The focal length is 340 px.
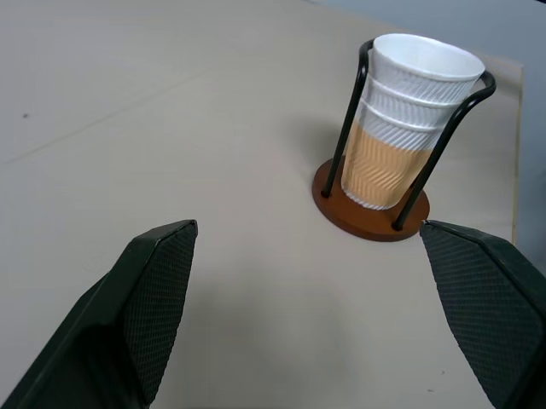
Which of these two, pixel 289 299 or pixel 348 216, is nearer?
pixel 289 299

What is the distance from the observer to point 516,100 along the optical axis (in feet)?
1.604

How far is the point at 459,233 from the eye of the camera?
86mm

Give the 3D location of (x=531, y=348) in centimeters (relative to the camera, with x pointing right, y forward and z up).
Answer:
(4.7, 6.1, -2.6)

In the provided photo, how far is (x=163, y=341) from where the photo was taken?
0.075 metres

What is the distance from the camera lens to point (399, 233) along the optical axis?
0.876 feet

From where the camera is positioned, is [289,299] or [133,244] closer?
[133,244]

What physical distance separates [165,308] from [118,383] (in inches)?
0.72

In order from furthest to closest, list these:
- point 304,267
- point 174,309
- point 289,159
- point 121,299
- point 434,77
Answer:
1. point 289,159
2. point 304,267
3. point 434,77
4. point 174,309
5. point 121,299

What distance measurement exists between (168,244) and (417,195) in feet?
0.710

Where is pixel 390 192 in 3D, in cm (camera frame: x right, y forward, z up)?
(9.3, 26.9, 1.0)

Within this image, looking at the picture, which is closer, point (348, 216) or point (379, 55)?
point (379, 55)

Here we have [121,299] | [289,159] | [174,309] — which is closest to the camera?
[121,299]

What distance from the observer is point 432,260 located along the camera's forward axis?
0.098 m

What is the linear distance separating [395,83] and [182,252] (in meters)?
0.180

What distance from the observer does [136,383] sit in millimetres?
65

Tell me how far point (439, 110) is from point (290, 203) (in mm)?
131

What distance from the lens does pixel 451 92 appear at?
204mm

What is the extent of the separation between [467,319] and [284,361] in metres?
0.123

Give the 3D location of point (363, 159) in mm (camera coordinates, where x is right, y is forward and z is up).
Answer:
(69, 260, 36)

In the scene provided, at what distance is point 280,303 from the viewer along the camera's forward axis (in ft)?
0.684

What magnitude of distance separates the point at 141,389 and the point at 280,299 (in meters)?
0.150

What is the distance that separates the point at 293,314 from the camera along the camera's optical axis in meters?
0.204
